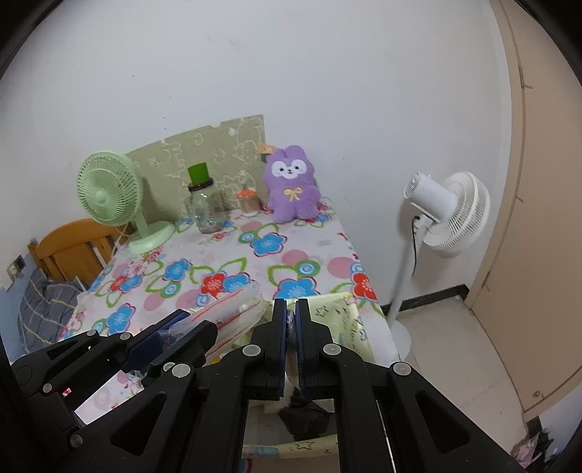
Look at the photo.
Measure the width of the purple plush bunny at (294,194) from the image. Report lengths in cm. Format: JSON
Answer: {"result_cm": 12.3}
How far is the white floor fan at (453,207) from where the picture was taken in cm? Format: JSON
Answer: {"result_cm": 51.4}
